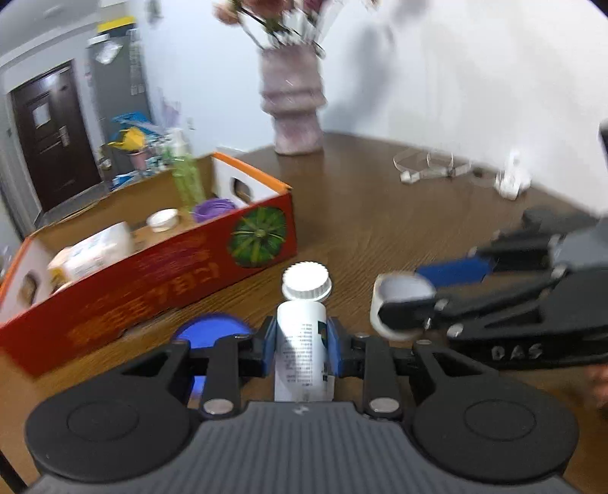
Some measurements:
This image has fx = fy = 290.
Distance of the tall green spray at x=186, y=179 from the lens? Answer in a sentence. Answer: Along the camera's viewing axis, the tall green spray at x=186, y=179 is 36.2 cm out.
Depth check: which is nearer the camera, the white bottle at x=302, y=331 or pixel x=94, y=166? Answer in a sentence. Answer: Checking the white bottle at x=302, y=331 against pixel x=94, y=166, the one with less depth is the white bottle at x=302, y=331.
Determine the additional camera distance of the pink vase at x=295, y=110 over the white pack at x=99, y=251. Answer in a sentence. Answer: From the viewpoint, the pink vase at x=295, y=110 is farther than the white pack at x=99, y=251 by approximately 25.8 cm.
Tell me the distance from the camera to the long red box at x=152, y=274. Answer in a sentence. Answer: In camera coordinates, the long red box at x=152, y=274 has a depth of 20.5 cm.
Which one is less deep in the scene, the small white tub at x=163, y=219 or pixel x=303, y=75? Answer in a sentence. Answer: Looking at the small white tub at x=163, y=219 and pixel x=303, y=75, the camera sits closer to the small white tub at x=163, y=219.
